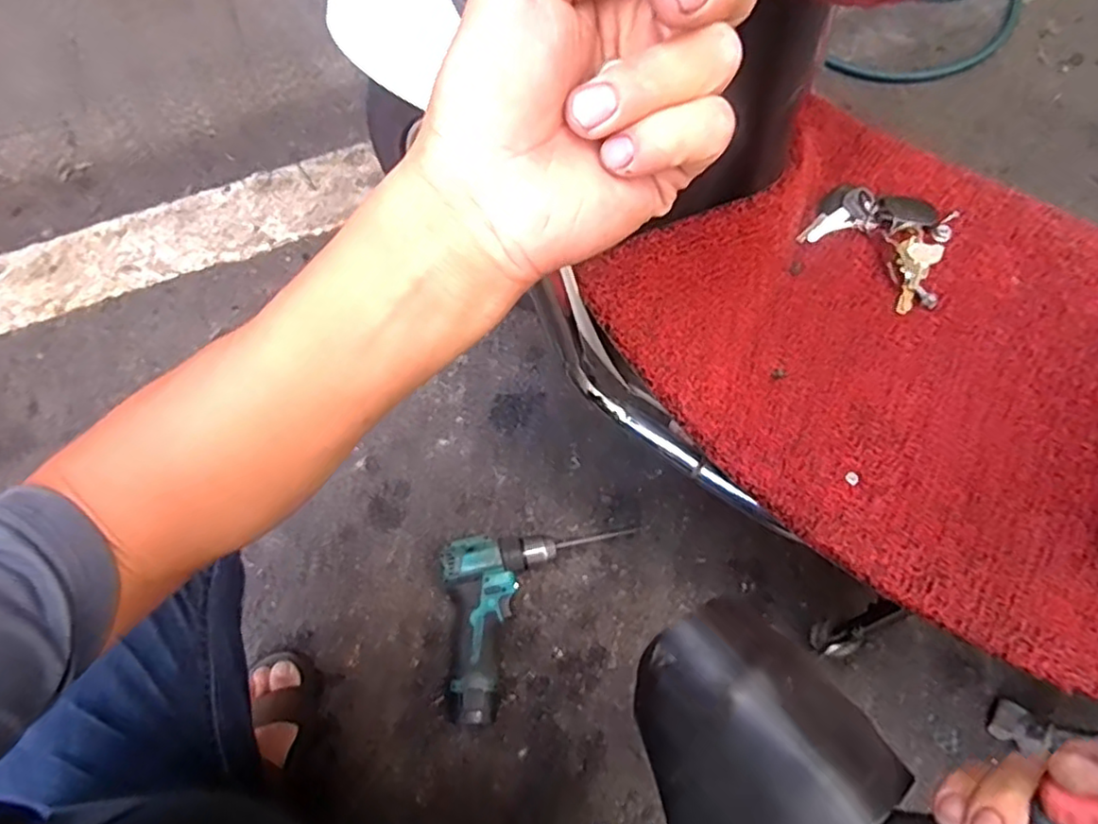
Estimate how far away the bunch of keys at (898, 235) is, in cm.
61.0
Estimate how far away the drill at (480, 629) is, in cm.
76.1
